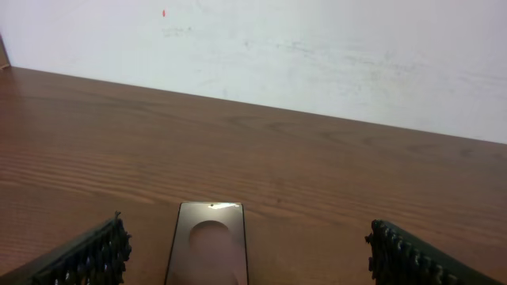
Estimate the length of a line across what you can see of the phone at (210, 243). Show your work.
Real size: about 7.5 cm
Endpoints: (173, 243), (245, 243)
Apparent size = 245 - 173 = 72 px
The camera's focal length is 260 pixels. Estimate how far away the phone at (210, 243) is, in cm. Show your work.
Distance from the camera = focal length * real size / apparent size = 260 * 7.5 / 72 = 27.1 cm
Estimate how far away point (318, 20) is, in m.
0.513
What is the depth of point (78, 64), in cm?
56.5
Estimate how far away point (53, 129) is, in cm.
39.8
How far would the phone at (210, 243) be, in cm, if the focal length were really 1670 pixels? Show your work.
Distance from the camera = focal length * real size / apparent size = 1670 * 7.5 / 72 = 174.0 cm
